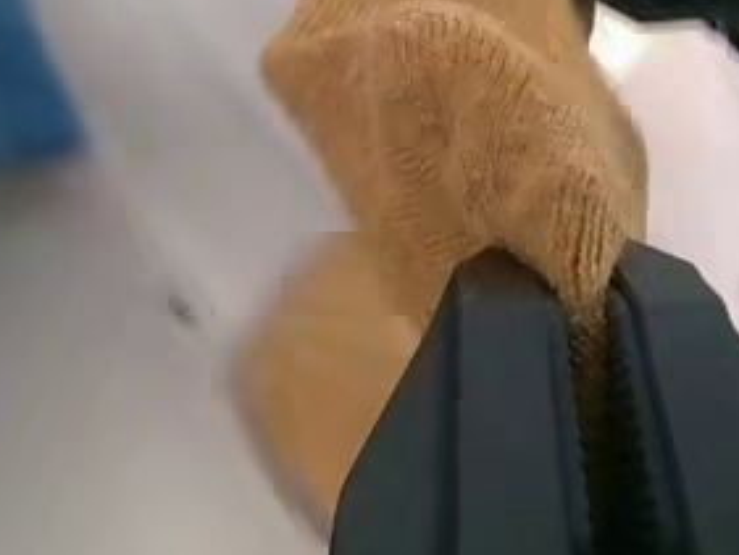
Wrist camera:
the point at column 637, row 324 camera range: 75 millimetres
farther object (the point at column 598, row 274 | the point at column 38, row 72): The point at column 38, row 72
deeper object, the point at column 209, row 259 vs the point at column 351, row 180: The point at column 209, row 259
